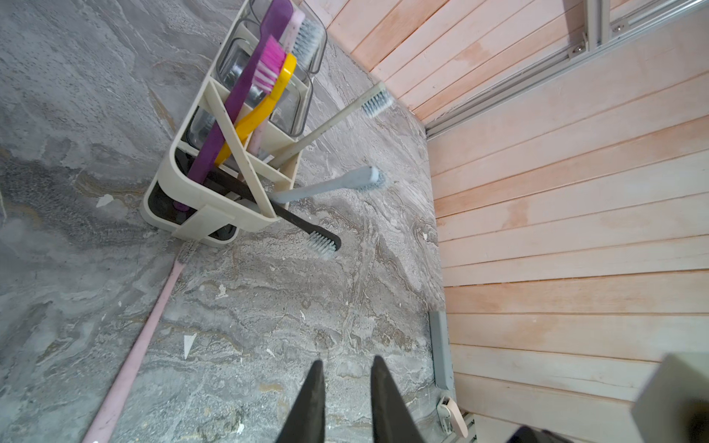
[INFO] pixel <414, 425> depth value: 2.5 in
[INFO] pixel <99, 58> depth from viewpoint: 8.5 in
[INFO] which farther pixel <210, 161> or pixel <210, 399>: Pixel <210, 399>
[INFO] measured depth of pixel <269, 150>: 8.1 in
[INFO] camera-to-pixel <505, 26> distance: 19.5 in
